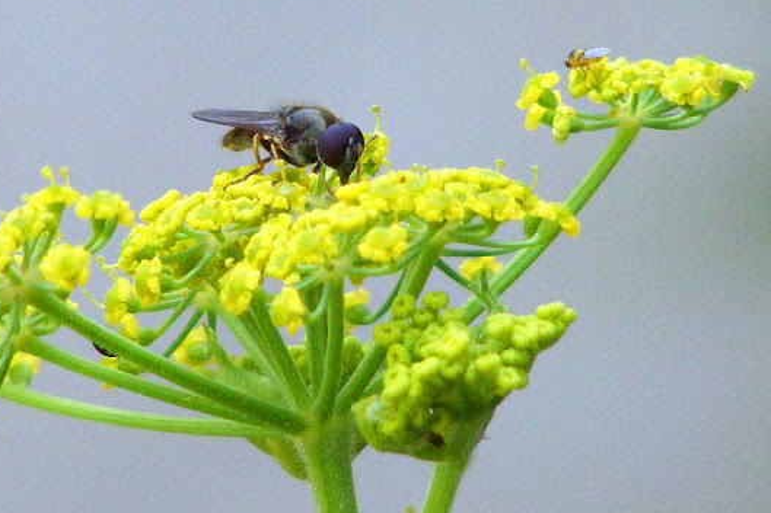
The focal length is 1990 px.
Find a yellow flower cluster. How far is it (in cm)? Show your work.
Location: (306, 229)
Opposite edges: (118, 264), (564, 207)
Span in the image = √((564 − 118)² + (264 − 207)²) = 450 px
Physical span ≈ 2.4 cm
Depth = focal length × physical span / span in the image = 1990 × 2.4 / 450 = 10.6 cm
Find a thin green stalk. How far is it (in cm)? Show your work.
Location: (163, 365)
Opposite edges: (24, 295), (303, 429)
Span in the image = √((303 − 24)² + (429 − 295)²) = 310 px
Physical span ≈ 1.6 cm
Depth = focal length × physical span / span in the image = 1990 × 1.6 / 310 = 10.3 cm
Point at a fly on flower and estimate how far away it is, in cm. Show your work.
Location: (292, 137)
Opposite edges: (191, 114), (362, 149)
Span in the image = √((362 − 191)² + (149 − 114)²) = 175 px
Physical span ≈ 1.2 cm
Depth = focal length × physical span / span in the image = 1990 × 1.2 / 175 = 13.6 cm
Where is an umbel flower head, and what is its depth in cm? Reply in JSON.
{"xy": [181, 271], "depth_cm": 11.2}
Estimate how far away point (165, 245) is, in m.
0.109
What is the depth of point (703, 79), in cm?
11.6
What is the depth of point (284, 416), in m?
0.110
